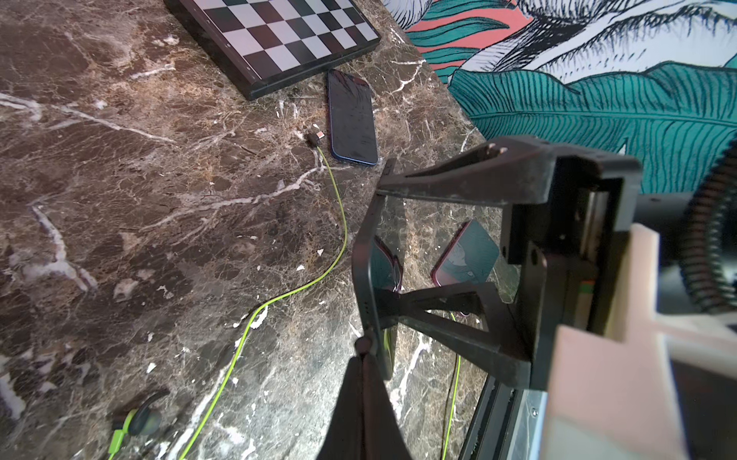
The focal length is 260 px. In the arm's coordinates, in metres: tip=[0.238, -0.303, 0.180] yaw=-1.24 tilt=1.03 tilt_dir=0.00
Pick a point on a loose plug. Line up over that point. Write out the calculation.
Loose plug: at (316, 136)
Spot straight below the gripper: (273, 367)
Offset right in the picture ≈ 0.014 m
Offset up in the picture ≈ 0.246 m
Picture right, in the arm's axes = (cos(yaw), sin(yaw)) = (cos(-1.24), sin(-1.24)) = (0.325, -0.946)
Picture up, in the arm's axes = (-sin(yaw), cos(yaw)) = (0.946, 0.325)
Move = offset right · picture right + offset up · picture up = 0.014 · (0.325, -0.946) + 0.246 · (0.946, 0.325) = (0.237, 0.067) m
New position = tip + move = (0.238, -0.303) + (0.237, 0.067) = (0.475, -0.236) m
Length of the move = √(0.237² + 0.067²) = 0.246 m
Lined up to begin with (within 0.02 m)? 0.246 ≥ 0.02, so no
